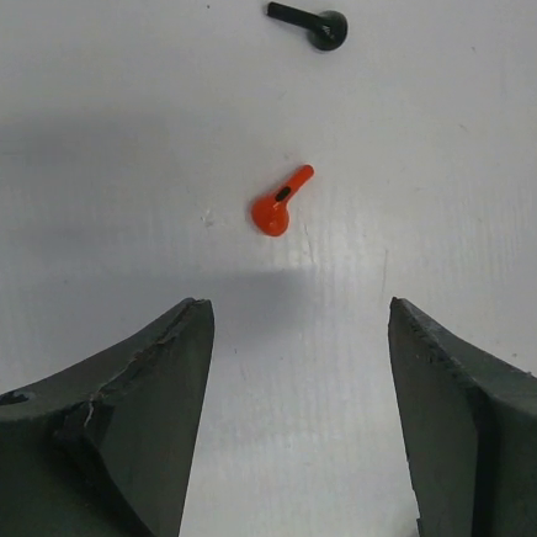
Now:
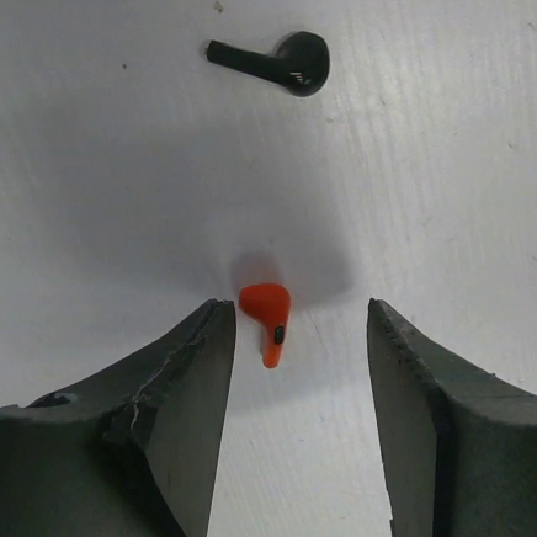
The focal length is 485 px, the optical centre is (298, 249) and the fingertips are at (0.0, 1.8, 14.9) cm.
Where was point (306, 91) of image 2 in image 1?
[329, 44]
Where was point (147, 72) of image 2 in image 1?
[223, 14]
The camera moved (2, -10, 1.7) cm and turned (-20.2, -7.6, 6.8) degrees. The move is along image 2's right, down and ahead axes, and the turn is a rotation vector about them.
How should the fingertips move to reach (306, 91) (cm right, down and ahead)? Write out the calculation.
Match in image 1: (329, 44)
Lens distortion: small
Without the rotation = (329, 44) rotated by (20.2, 7.6, -6.8) degrees = (368, -219)
Shift in y = -219 − 91 = -310 px
Pixels from centre = -219 − 249 = -468 px
Depth = (focal length × move down − pixels from centre × move ahead) ÷ shift = (485 × (-10) − (-468) × 1.7) ÷ (-310) = (-4850 − (-795.6)) ÷ (-310) = -4054.4 ÷ (-310) = 13.1 cm
Right of the camera = (x − centre x) × depth ÷ focal length = (306 − 298) × 13.1 ÷ 485 = 0.2 cm
Down from the camera = (y − centre y) × depth ÷ focal length = (91 − 249) × 13.1 ÷ 485 = -4.3 cm
From the fingertips = (right, down, depth) − fingertips = (0.2, -4.3, 13.1) − (0.0, 1.8, 14.9) = (0.2, -6.1, -1.8) cm
Is that point where the fingertips would close? no
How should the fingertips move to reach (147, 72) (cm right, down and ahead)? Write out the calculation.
Match in image 1: (223, 14)
Lens distortion: small
Without the rotation = (223, 14) rotated by (20.2, 7.6, -6.8) degrees = (230, -235)
Shift in y = -235 − 72 = -307 px
Pixels from centre = -235 − 249 = -484 px
Depth = (focal length × move down − pixels from centre × move ahead) ÷ shift = (485 × (-10) − (-484) × 1.7) ÷ (-307) = (-4850 − (-822.8)) ÷ (-307) = -4027.2 ÷ (-307) = 13.1 cm
Right of the camera = (x − centre x) × depth ÷ focal length = (147 − 298) × 13.1 ÷ 485 = -4.1 cm
Down from the camera = (y − centre y) × depth ÷ focal length = (72 − 249) × 13.1 ÷ 485 = -4.8 cm
From the fingertips = (right, down, depth) − fingertips = (-4.1, -4.8, 13.1) − (0.0, 1.8, 14.9) = (-4.1, -6.6, -1.8) cm
Is that point where the fingertips would close? no
